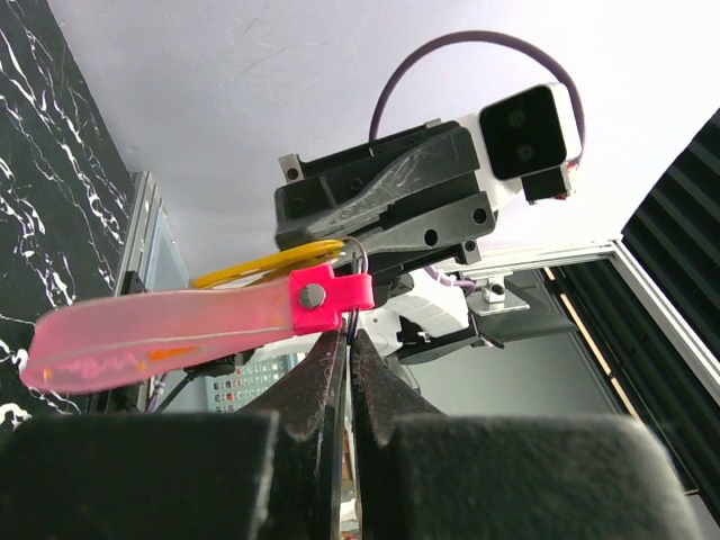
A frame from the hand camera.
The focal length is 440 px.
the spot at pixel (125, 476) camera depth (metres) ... 0.031
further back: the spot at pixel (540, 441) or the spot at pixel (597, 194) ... spot at pixel (597, 194)
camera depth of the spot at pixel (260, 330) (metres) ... 0.121
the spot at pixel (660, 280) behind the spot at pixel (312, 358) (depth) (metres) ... 2.105
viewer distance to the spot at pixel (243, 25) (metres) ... 0.518
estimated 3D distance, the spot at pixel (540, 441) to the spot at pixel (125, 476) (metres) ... 0.030
